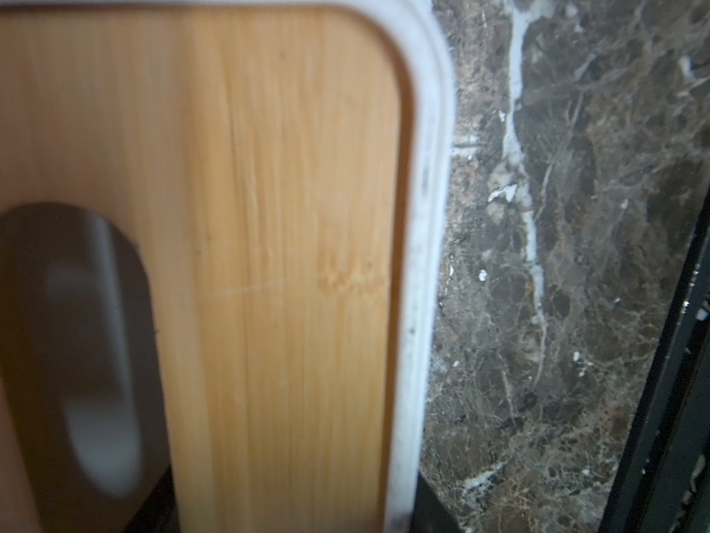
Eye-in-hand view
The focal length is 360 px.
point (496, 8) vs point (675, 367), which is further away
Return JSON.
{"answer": "point (675, 367)"}
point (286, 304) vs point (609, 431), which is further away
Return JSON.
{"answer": "point (609, 431)"}
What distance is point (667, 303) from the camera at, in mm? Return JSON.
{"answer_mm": 218}
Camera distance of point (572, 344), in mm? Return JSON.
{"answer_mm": 218}
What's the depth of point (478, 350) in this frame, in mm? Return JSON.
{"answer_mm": 211}
